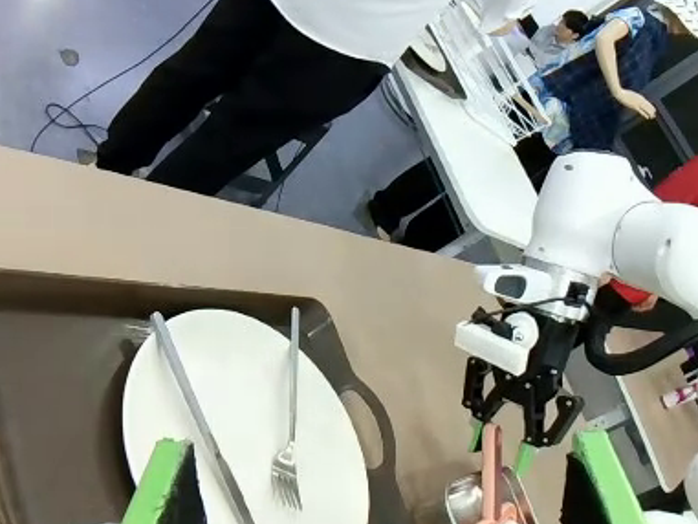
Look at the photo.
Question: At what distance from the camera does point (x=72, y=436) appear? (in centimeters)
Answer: 42.4 centimeters

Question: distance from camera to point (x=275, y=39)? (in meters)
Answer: 1.177 meters

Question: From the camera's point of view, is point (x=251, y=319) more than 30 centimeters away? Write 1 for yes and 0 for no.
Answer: 1

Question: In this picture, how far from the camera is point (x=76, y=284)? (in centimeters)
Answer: 46.6 centimeters

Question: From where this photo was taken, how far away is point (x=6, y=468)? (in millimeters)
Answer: 374 millimeters

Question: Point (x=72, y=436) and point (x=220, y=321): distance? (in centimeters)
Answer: 17.9 centimeters

